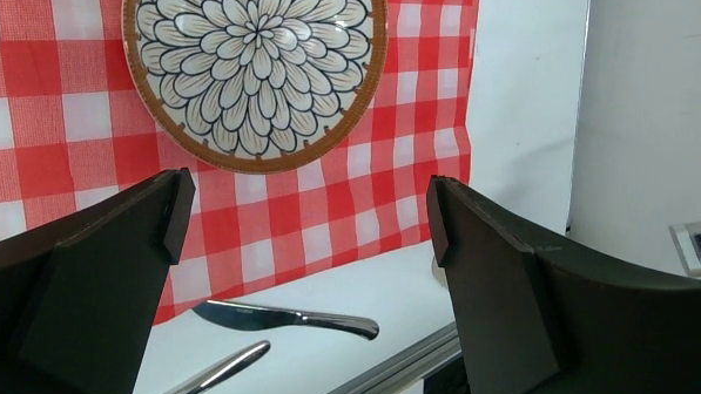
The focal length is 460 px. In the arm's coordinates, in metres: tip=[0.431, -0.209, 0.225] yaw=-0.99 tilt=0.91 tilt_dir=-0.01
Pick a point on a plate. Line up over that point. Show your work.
Plate: at (256, 33)
Going straight down, the gripper lands at: (156, 121)
Error right in the picture ~ 0.084 m
Error up in the picture ~ 0.056 m
Picture right, in the arm's axes = (cos(yaw), sin(yaw)) = (cos(-0.99), sin(-0.99)) = (0.549, -0.836)
Picture up, in the arm's axes = (-sin(yaw), cos(yaw)) = (0.836, 0.549)
Move = error right * picture right + error up * picture up = 0.084 * (0.549, -0.836) + 0.056 * (0.836, 0.549) = (0.093, -0.039) m
Goal = tip + move = (0.431, -0.209) + (0.093, -0.039) = (0.524, -0.248) m
Length of the move = sqrt(0.093**2 + (-0.039)**2) = 0.101 m
Lined up already (within 0.02 m)? 0.101 >= 0.02, so no
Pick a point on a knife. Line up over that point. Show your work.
Knife: at (237, 316)
Going straight down, the gripper lands at: (156, 121)
Error right in the picture ~ 0.070 m
Error up in the picture ~ -0.178 m
Picture right, in the arm's axes = (cos(yaw), sin(yaw)) = (cos(-0.99), sin(-0.99)) = (0.549, -0.836)
Picture up, in the arm's axes = (-sin(yaw), cos(yaw)) = (0.836, 0.549)
Move = error right * picture right + error up * picture up = 0.070 * (0.549, -0.836) + (-0.178) * (0.836, 0.549) = (-0.110, -0.156) m
Goal = tip + move = (0.431, -0.209) + (-0.110, -0.156) = (0.321, -0.365) m
Length of the move = sqrt((-0.110)**2 + (-0.156)**2) = 0.191 m
Lined up already (within 0.02 m)? 0.191 >= 0.02, so no
